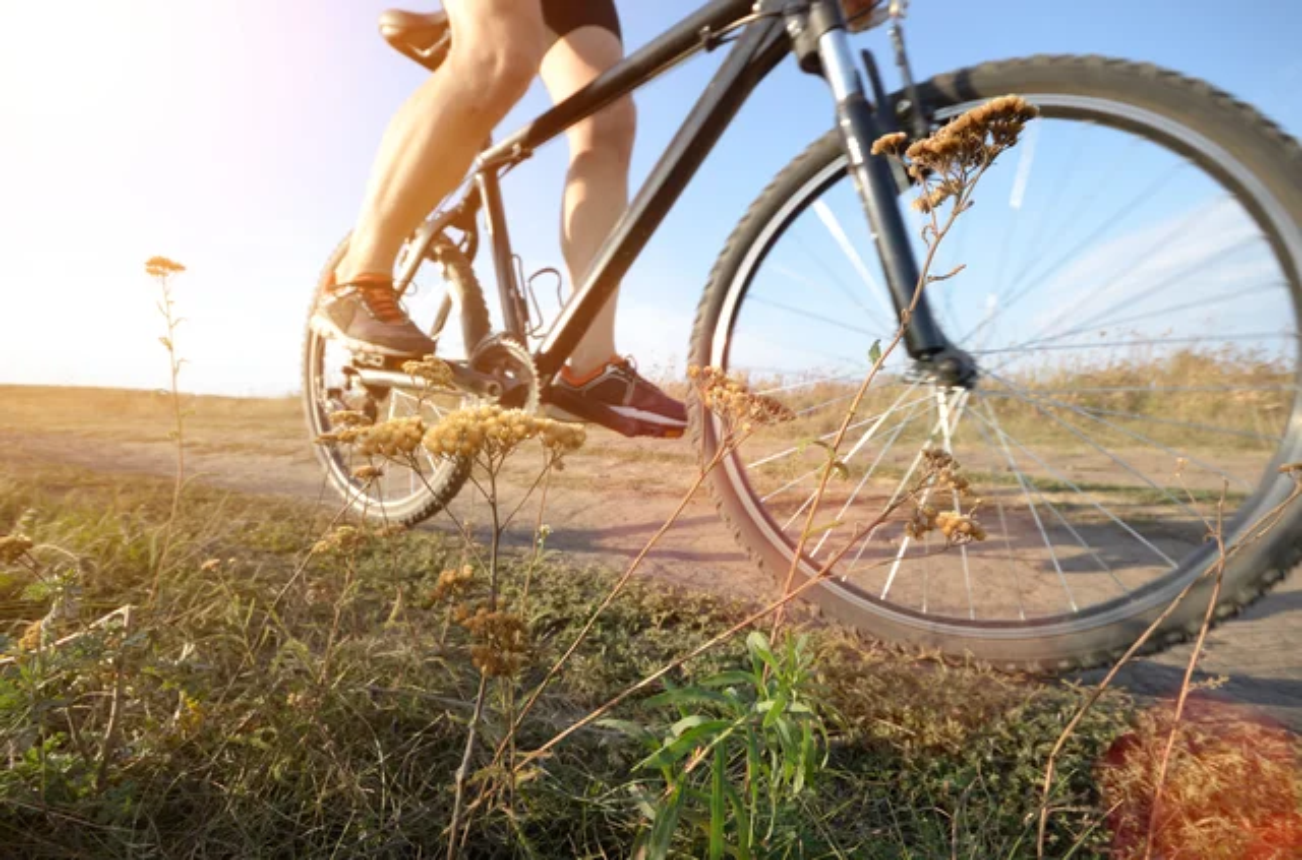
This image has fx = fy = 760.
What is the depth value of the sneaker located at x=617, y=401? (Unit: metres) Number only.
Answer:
1.337
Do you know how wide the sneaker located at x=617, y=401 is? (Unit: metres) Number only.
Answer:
0.120
